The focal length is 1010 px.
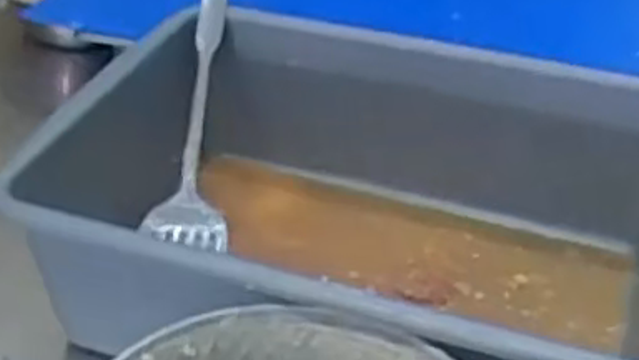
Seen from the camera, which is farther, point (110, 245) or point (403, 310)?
point (110, 245)

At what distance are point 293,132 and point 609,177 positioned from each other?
0.264 metres

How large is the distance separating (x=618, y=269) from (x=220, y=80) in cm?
36.5

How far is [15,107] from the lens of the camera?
1187mm

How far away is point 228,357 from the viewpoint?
59.3 cm

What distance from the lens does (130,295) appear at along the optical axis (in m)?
0.656

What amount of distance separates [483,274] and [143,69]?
0.310 m

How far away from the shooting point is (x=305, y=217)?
871 millimetres

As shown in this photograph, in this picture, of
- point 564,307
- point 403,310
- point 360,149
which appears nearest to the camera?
point 403,310

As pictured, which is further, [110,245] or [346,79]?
[346,79]

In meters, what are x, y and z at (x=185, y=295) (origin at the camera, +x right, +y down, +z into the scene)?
(-0.084, 0.073, 0.631)

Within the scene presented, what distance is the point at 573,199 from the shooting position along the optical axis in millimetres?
840

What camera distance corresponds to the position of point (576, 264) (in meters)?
0.838

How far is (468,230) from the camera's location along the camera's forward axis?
2.826 feet

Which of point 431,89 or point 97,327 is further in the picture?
point 431,89

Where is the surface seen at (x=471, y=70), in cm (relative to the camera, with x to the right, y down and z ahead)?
(12.0, -8.6, 81.8)

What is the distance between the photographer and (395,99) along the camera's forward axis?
0.853 metres

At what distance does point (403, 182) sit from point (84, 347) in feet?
1.034

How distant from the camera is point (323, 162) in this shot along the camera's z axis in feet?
2.949

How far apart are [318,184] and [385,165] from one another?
0.211ft

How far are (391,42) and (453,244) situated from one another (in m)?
0.172

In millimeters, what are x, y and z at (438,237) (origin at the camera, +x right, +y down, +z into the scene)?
(99, 48, 850)

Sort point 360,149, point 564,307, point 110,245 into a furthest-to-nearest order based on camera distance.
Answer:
1. point 360,149
2. point 564,307
3. point 110,245
